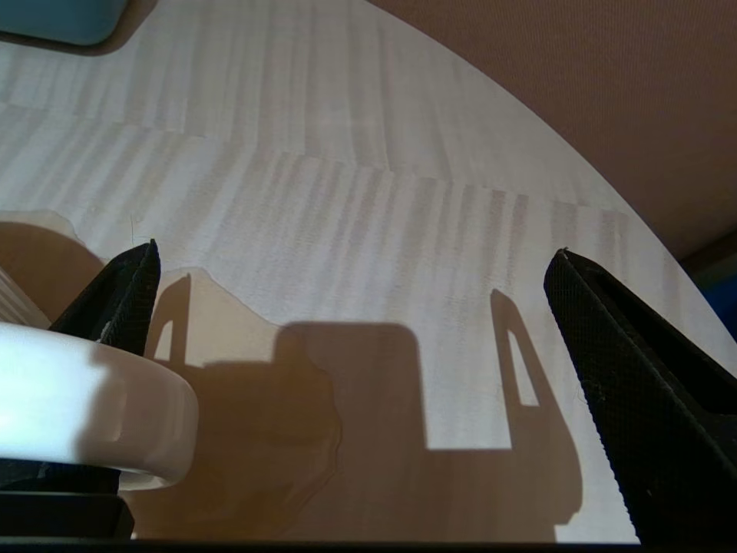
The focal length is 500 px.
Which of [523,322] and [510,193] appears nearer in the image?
[523,322]

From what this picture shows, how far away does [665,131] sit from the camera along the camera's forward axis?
35.5 cm

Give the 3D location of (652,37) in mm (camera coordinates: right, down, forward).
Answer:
(158, -134, 291)

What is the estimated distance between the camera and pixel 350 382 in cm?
15.2

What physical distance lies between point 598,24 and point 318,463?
282 millimetres

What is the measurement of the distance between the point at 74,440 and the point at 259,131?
0.510 ft

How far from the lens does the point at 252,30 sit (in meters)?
0.21

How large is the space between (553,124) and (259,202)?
0.856 ft

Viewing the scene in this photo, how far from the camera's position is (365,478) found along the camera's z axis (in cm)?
14.0

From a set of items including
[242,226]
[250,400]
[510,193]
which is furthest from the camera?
[510,193]

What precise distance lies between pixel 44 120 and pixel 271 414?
0.454 ft

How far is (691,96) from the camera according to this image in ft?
1.07

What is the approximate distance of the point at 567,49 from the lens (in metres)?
0.30

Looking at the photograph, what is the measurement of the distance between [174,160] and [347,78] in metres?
0.08

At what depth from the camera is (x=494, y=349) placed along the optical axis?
16.5 centimetres

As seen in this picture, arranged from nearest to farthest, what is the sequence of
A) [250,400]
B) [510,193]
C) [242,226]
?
[250,400] → [242,226] → [510,193]

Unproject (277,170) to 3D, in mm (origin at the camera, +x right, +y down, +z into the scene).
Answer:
(-35, -40, 184)

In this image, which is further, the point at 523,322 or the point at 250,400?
the point at 523,322

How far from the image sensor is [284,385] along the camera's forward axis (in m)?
0.15

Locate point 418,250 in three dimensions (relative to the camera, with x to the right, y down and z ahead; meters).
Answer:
(0.017, -0.009, 0.178)

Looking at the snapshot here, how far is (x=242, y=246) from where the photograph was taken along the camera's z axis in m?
0.17

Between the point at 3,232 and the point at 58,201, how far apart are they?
0.065 feet
